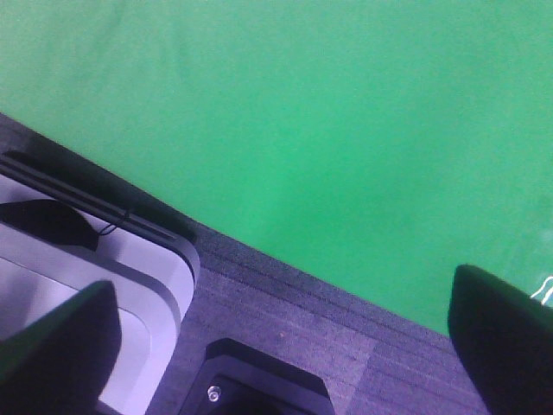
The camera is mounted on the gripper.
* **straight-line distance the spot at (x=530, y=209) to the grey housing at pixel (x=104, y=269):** 456 millimeters
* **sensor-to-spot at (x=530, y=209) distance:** 329 millimeters
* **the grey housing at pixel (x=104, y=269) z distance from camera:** 531 millimeters
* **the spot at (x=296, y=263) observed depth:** 320 millimeters
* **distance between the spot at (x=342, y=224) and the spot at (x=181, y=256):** 571 millimeters
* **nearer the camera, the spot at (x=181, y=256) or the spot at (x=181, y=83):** The spot at (x=181, y=83)
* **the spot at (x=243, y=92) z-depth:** 305 millimeters
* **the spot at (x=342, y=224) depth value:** 319 millimeters
